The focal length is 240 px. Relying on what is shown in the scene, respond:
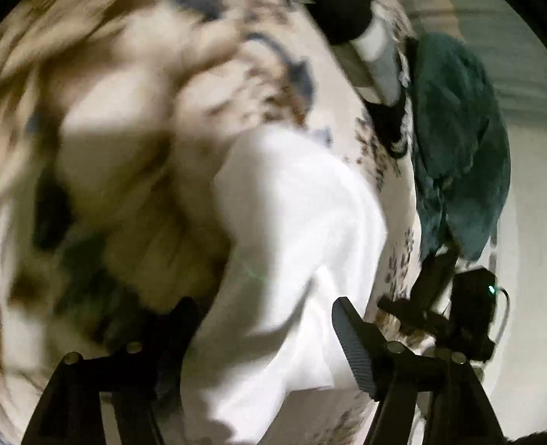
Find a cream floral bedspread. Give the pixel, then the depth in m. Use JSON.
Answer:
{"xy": [135, 103], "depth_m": 0.077}

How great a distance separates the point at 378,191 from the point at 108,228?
0.985 feet

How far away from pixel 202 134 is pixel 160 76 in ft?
0.120

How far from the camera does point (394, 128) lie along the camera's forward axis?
0.293 metres

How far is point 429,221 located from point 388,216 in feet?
1.127

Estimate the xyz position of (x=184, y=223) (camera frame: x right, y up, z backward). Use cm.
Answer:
(-4.1, 0.0, -10.4)

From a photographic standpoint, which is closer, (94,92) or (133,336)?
(94,92)

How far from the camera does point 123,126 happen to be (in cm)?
7.5

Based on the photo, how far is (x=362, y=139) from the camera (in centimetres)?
25.3

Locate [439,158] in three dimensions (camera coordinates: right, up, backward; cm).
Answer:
(41.9, 16.6, -47.0)

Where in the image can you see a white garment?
(292, 252)

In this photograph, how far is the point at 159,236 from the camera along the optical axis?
95mm

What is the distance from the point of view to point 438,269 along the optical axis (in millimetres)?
559

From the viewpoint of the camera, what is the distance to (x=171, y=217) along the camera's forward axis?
0.099 meters

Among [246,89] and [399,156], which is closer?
[246,89]

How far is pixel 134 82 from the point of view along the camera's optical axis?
2.95 inches

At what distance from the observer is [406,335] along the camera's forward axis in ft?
1.812

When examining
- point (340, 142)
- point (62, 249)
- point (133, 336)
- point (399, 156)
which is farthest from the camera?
point (399, 156)

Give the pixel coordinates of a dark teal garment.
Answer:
[461,145]

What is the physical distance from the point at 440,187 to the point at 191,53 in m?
0.668
